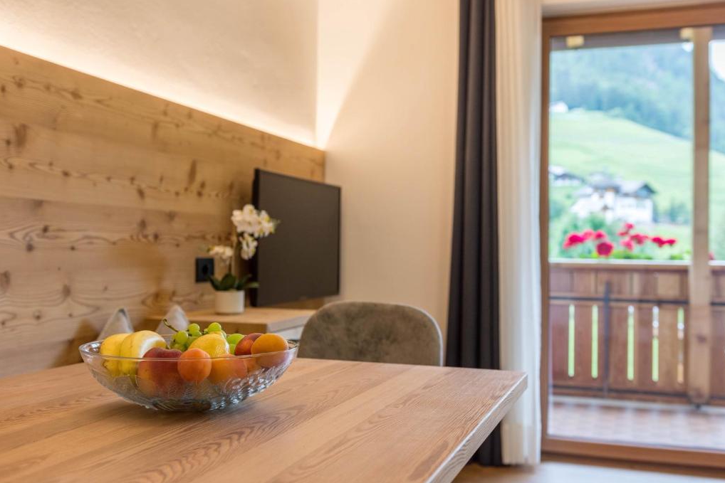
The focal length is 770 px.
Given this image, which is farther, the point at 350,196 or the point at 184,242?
the point at 350,196

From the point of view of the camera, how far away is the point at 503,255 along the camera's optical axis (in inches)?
147

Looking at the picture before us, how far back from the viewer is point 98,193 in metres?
2.52

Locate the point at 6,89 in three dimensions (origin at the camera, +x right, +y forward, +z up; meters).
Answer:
(-0.99, 2.14, 0.43)

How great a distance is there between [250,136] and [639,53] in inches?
77.3

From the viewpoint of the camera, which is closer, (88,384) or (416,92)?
(88,384)

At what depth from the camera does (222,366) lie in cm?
119

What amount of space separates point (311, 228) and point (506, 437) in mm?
1398

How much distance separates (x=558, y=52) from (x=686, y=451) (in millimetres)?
2077

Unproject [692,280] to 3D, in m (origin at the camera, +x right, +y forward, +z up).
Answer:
(1.58, 3.66, -0.19)

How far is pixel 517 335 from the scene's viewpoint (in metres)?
3.71

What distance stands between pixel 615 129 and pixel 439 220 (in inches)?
39.0

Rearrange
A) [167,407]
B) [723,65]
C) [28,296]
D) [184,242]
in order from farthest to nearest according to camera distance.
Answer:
[723,65]
[184,242]
[28,296]
[167,407]

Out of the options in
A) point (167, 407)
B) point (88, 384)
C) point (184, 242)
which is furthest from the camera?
point (184, 242)

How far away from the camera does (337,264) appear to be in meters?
4.13

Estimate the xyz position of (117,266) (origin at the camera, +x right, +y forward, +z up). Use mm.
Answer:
(-842, 2630, -86)

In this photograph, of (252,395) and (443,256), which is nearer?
(252,395)

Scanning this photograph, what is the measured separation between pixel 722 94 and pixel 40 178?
10.0ft

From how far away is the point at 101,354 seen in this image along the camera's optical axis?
3.98 ft

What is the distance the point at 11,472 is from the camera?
0.92m

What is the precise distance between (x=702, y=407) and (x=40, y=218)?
3.06 metres

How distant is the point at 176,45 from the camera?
2966 millimetres

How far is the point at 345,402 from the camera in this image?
4.52 feet
